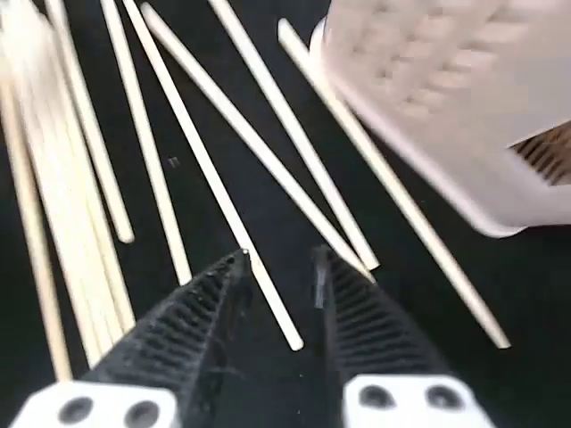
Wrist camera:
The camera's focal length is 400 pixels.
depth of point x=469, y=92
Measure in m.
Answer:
about 0.136 meters
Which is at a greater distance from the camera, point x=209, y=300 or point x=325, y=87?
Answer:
point x=325, y=87
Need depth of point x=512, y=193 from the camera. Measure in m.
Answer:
about 0.162 meters
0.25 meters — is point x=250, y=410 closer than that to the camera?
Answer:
yes
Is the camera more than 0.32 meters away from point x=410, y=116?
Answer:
no
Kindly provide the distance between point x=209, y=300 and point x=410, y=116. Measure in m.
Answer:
about 0.119 meters
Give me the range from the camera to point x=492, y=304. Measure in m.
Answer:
about 0.191 meters
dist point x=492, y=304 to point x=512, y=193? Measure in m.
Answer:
about 0.059 meters
